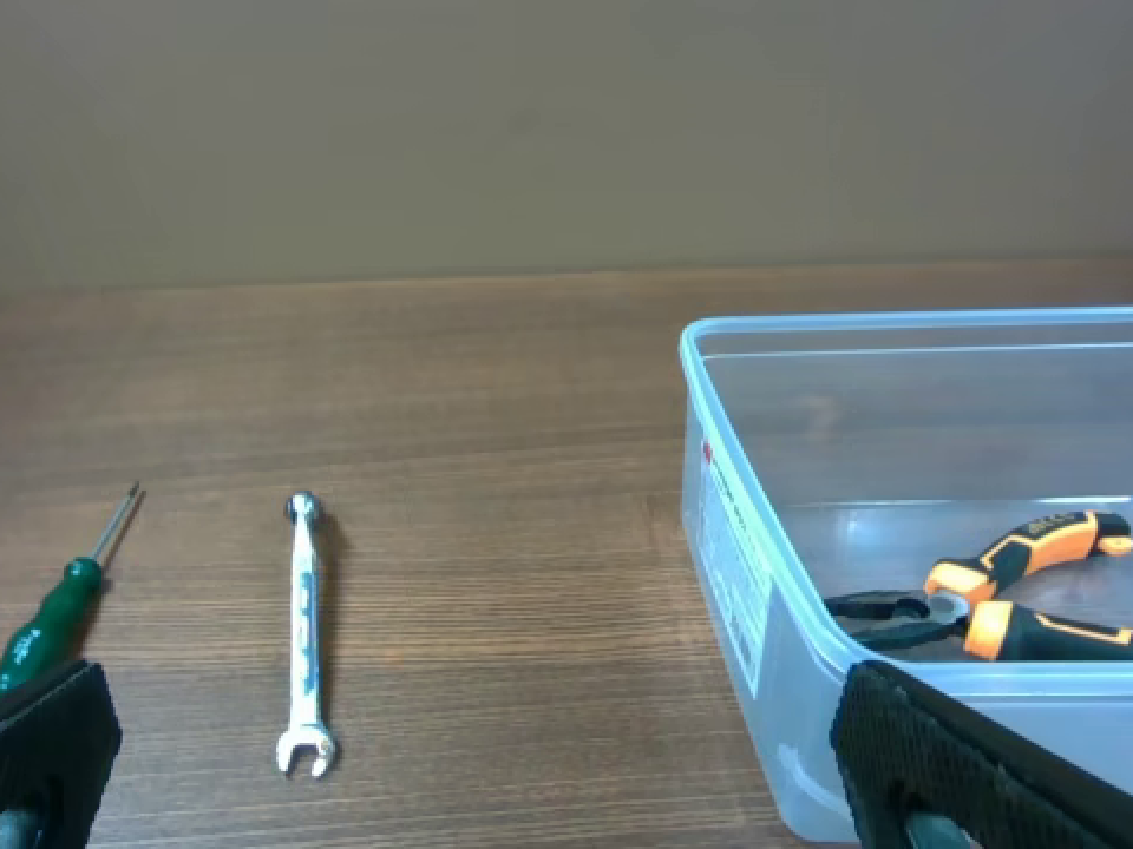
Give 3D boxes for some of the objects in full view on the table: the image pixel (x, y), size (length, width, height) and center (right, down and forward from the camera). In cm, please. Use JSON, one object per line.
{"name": "silver wrench", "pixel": [305, 727], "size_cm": [12.2, 1.9, 2.2], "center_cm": [-10.5, 7.7, 29.9]}

